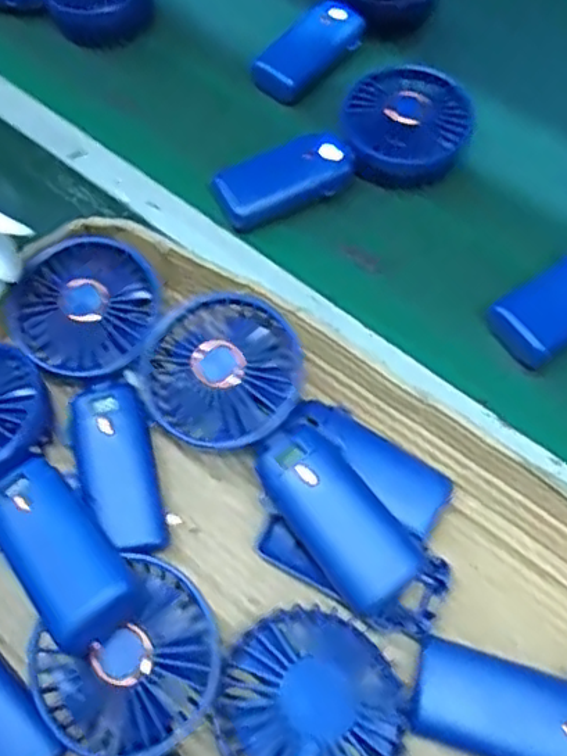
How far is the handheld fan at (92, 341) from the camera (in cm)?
45.2
